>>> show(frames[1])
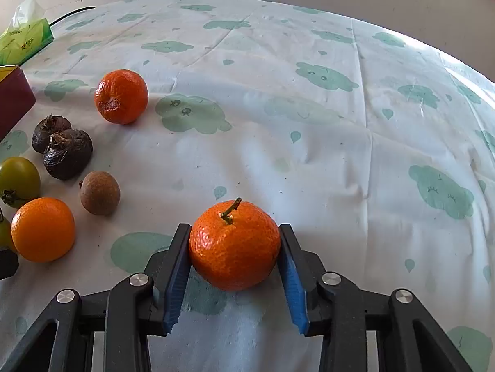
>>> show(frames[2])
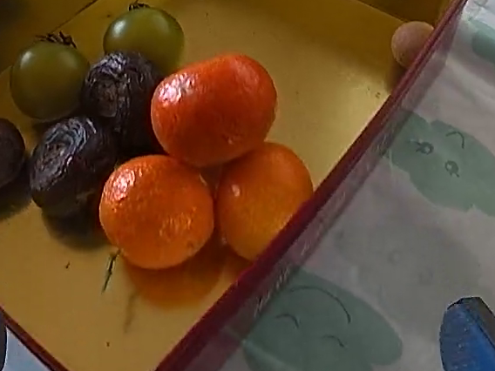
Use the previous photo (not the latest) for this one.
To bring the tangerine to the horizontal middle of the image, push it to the right.
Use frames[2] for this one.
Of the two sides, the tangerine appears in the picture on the left.
